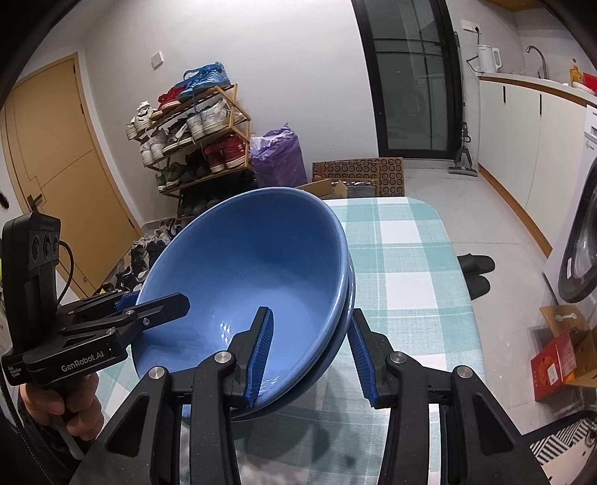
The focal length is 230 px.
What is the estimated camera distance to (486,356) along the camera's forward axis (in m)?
0.55

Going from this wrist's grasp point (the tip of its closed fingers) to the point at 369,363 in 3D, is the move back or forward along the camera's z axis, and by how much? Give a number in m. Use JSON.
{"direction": "back", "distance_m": 0.053}

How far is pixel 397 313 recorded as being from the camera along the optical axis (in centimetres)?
30.2

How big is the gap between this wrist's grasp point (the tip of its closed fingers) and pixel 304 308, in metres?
0.04

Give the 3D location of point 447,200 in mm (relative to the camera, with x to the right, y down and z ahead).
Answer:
(897, -374, 1262)

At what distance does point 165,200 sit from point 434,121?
7.611ft

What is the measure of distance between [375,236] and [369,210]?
100 mm

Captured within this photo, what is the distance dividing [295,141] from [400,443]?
1.15 meters

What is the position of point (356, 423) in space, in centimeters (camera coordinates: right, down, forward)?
(5.3, 18.5, 20.3)

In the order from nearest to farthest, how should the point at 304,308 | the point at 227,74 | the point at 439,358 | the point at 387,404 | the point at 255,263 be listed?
the point at 387,404
the point at 304,308
the point at 255,263
the point at 439,358
the point at 227,74

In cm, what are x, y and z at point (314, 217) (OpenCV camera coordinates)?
(0.3, -2.8, 15.4)

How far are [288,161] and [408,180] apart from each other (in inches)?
39.52

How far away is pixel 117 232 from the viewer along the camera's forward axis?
1.55 meters

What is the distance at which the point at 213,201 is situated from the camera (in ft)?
4.01

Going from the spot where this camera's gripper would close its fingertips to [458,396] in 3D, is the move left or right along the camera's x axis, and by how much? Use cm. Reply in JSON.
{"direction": "right", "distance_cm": 4.8}

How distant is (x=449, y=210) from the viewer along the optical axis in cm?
118.1

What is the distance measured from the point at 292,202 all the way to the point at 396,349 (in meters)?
0.22

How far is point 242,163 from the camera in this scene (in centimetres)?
102.8

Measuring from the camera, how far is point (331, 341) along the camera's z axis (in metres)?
0.10

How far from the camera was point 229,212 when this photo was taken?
7.50 inches

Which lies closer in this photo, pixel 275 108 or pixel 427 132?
pixel 275 108

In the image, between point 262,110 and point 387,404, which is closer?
point 387,404

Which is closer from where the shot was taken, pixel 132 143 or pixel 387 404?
pixel 387 404

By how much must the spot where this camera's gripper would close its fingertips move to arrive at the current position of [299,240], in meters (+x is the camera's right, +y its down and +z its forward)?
(-0.009, -0.050, 0.048)

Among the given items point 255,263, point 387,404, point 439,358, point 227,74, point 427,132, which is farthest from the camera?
point 427,132

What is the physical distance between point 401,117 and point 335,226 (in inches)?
73.24

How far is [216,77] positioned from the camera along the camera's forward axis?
30.25 inches
